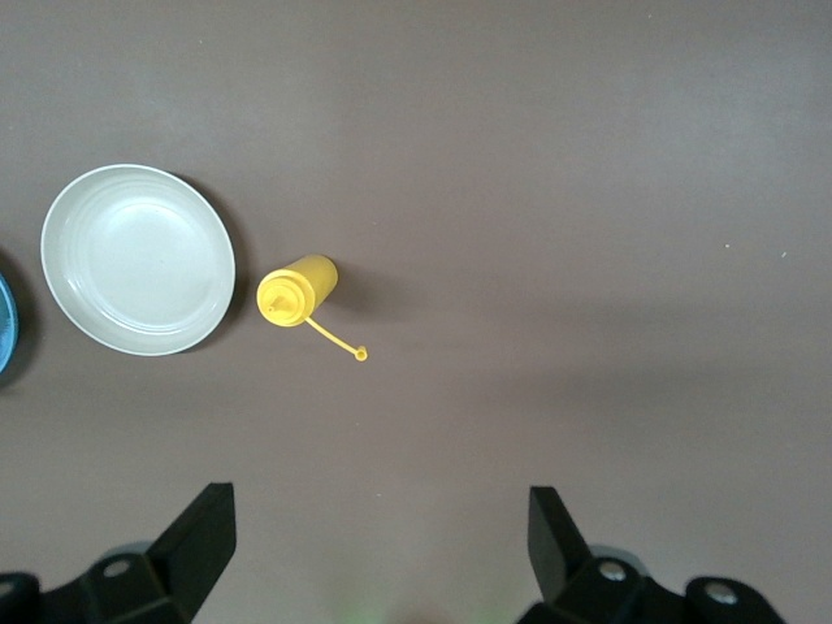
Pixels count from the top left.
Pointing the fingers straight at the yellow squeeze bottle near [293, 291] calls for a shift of 3.4 in left and 2.0 in up.
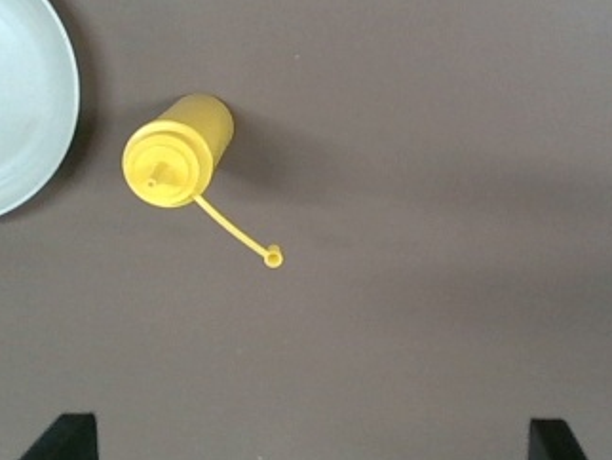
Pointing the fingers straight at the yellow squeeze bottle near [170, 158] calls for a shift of 3.5 in left and 1.5 in up.
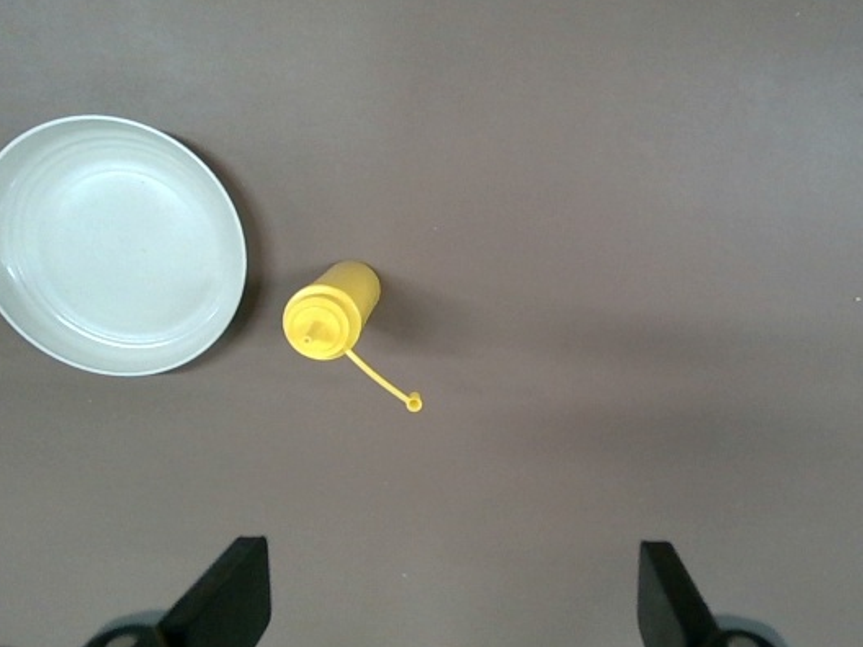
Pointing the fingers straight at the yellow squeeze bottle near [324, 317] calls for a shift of 3.6 in left and 1.5 in up.
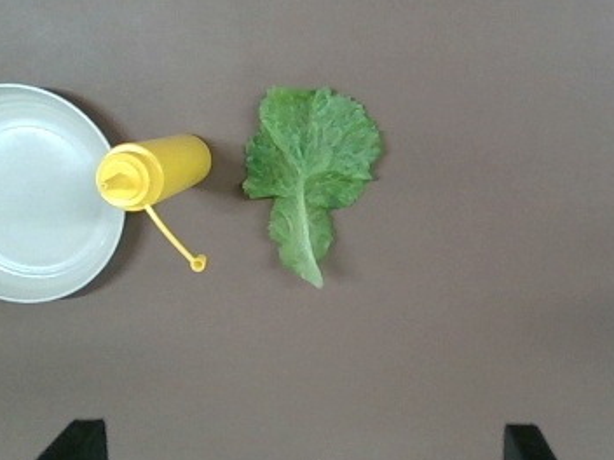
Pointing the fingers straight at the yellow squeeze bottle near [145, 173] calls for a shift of 5.1 in left and 1.6 in up.
